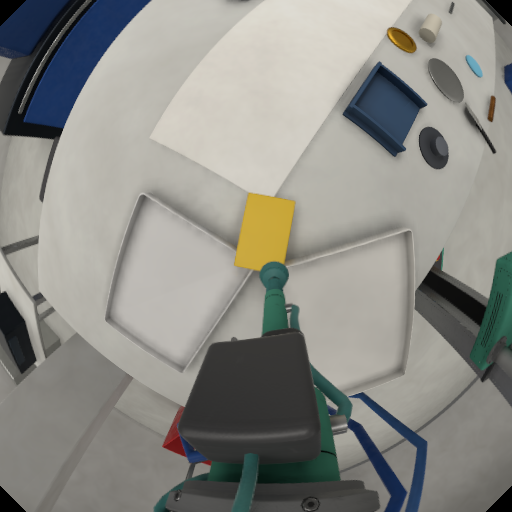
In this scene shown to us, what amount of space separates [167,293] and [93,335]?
0.43 m

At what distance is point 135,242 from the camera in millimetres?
421

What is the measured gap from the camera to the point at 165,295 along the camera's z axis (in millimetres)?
452

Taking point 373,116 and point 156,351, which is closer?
point 373,116

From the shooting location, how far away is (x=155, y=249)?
1.382ft

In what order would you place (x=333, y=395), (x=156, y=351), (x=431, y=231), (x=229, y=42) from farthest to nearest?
(x=156, y=351), (x=431, y=231), (x=229, y=42), (x=333, y=395)

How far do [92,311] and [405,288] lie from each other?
35.30 inches

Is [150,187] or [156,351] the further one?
[156,351]

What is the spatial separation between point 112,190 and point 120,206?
0.05 metres

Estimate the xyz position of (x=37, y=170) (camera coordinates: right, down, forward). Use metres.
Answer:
(-2.283, -0.893, 1.150)

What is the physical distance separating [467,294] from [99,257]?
52.20 inches

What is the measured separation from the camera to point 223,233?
40.4cm

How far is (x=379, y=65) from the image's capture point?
0.24 meters

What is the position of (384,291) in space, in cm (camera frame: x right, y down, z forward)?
(29.4, 8.1, 40.7)

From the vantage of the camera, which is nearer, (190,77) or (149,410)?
(190,77)

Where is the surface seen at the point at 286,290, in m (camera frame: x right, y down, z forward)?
(0.063, 0.072, 0.423)

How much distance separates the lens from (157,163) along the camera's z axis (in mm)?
372

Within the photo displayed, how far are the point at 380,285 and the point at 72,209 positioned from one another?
825 millimetres

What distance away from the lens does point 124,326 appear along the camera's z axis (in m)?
0.50

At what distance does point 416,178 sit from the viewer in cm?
33.4

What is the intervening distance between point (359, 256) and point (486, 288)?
227.8 cm

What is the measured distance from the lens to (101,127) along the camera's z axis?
348 mm

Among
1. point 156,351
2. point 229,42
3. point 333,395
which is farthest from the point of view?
point 156,351
